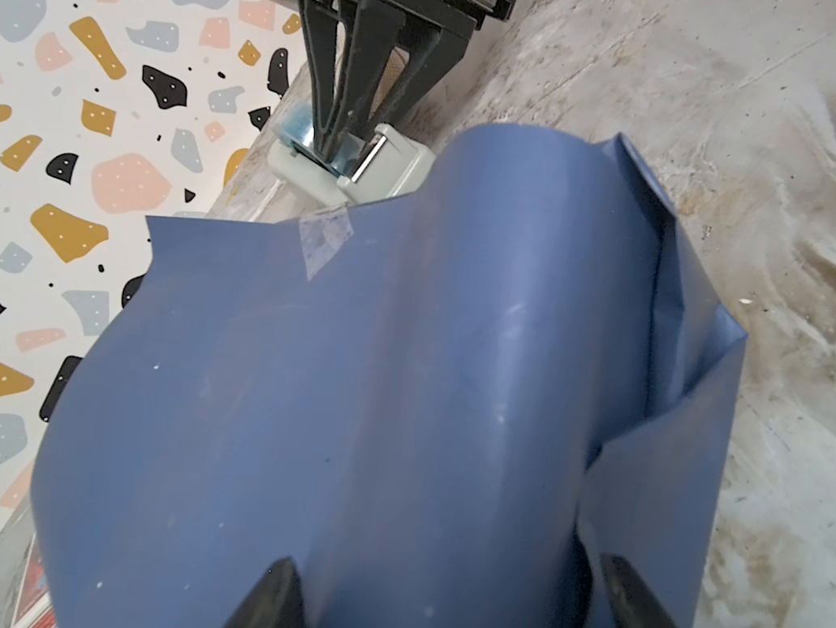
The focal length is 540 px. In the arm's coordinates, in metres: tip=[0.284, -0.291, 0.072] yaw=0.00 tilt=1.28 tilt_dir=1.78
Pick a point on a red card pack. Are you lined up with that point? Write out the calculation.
Red card pack: pixel (33, 602)
Spot straight below the gripper: (451, 602)
Error right in the image ≈ -0.301 m
Error up in the image ≈ 0.057 m
Image right, in the arm's axes = (cos(yaw), sin(yaw)) = (cos(0.00), sin(0.00)) = (1.000, 0.000)
Image up, in the arm's axes = (-sin(yaw), cos(yaw)) = (0.000, 1.000)
Move = error right × image right + error up × image up = -0.301 × (1.000, 0.000) + 0.057 × (0.000, 1.000) = (-0.301, 0.057) m
Goal = tip + move = (0.284, -0.291) + (-0.301, 0.057) = (-0.017, -0.234) m
Length of the move = √((-0.301)² + 0.057²) = 0.306 m
Lined up (within 0.02 m)? 0.306 ≥ 0.02, so no
